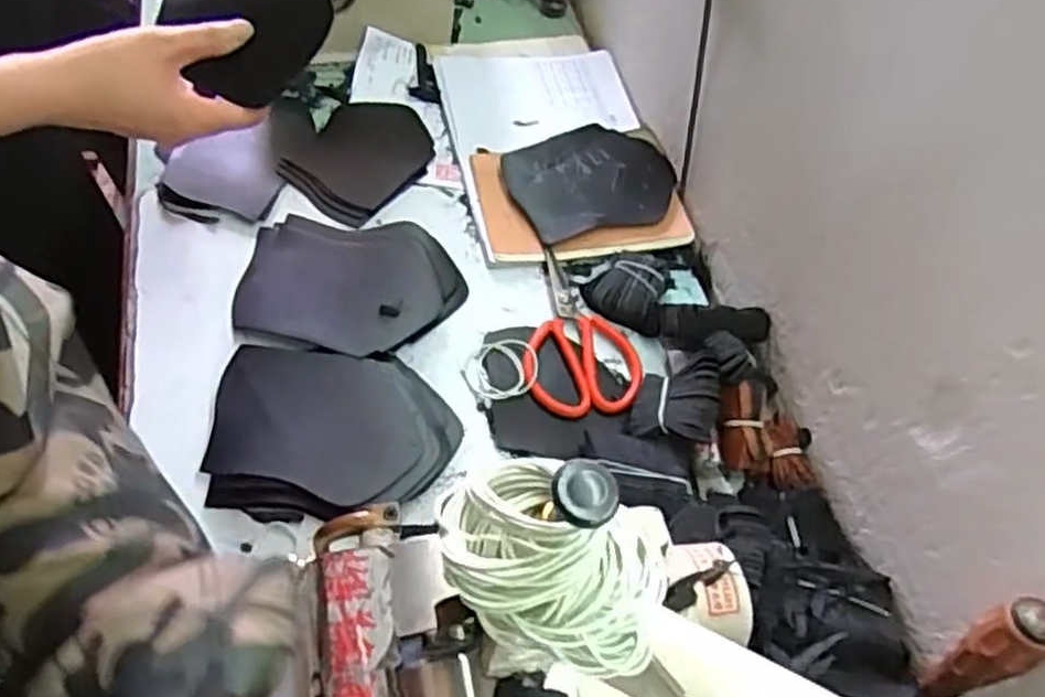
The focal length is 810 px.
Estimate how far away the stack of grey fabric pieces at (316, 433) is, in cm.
66.3
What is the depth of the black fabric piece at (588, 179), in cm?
83.8
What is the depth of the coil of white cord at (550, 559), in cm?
29.8
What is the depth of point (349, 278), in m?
0.74
